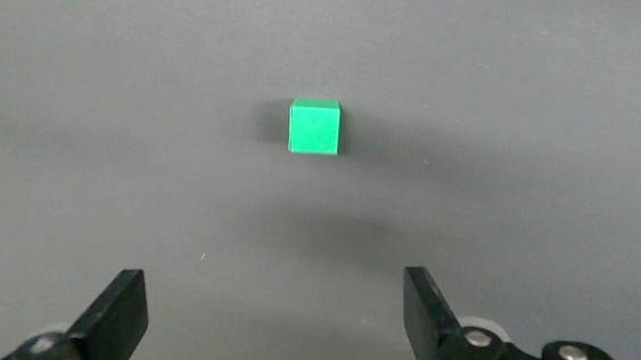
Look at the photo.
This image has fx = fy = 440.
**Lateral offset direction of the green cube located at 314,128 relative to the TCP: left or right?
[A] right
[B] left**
A

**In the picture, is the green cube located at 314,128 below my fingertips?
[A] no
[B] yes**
A

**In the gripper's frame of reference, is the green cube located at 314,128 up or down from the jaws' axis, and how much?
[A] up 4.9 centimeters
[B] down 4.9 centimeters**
A

